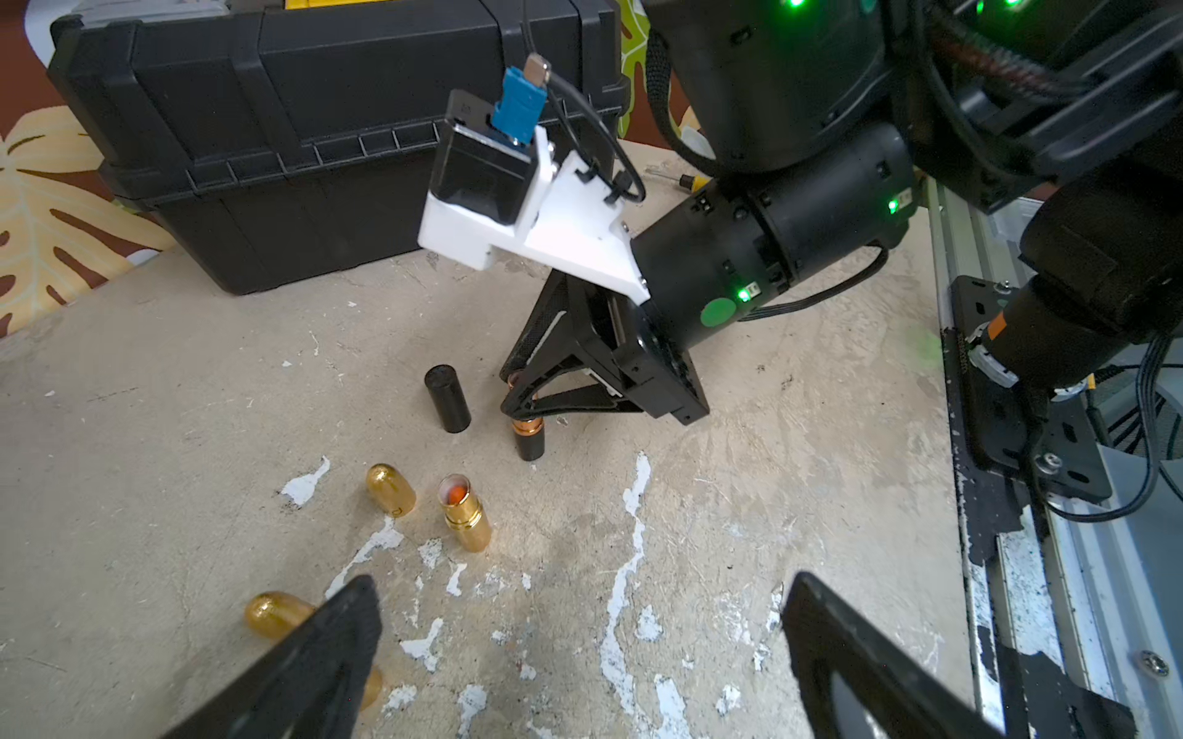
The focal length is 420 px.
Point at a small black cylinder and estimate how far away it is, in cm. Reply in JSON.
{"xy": [441, 380], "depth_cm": 26.0}
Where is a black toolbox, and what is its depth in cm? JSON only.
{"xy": [260, 121], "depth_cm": 29.3}
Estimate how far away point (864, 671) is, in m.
0.070
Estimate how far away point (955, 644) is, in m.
0.216
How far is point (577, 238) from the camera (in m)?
0.163
